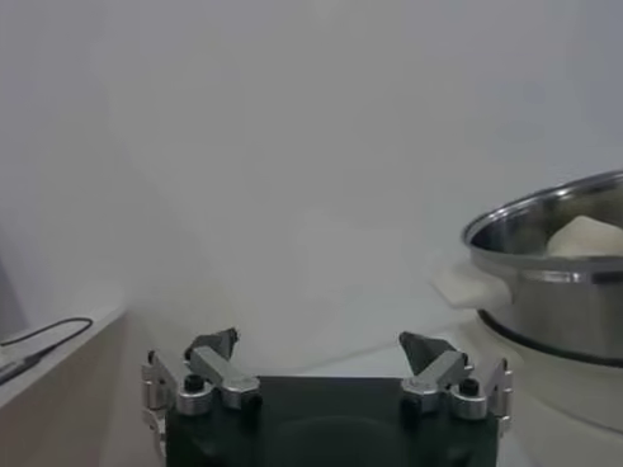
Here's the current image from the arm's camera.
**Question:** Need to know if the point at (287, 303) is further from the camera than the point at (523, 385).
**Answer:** Yep

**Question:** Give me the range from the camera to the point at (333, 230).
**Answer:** Estimated at 68 centimetres.

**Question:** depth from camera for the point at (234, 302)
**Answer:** About 71 centimetres.

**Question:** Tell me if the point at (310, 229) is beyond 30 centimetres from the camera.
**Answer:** Yep

